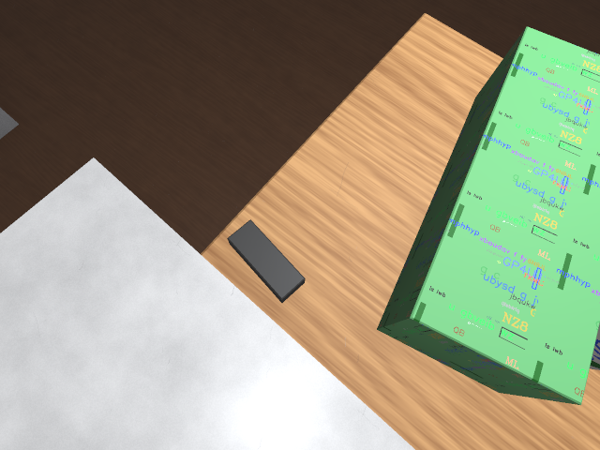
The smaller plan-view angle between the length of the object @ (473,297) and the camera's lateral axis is 63 degrees.
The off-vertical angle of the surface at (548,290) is 90 degrees.
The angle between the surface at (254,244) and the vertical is 90 degrees.
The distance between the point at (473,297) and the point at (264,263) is 12.8 cm.
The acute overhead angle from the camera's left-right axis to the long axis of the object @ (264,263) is 48 degrees.
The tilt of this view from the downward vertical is 20 degrees.
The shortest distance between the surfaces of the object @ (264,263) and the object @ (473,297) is 5.8 cm.
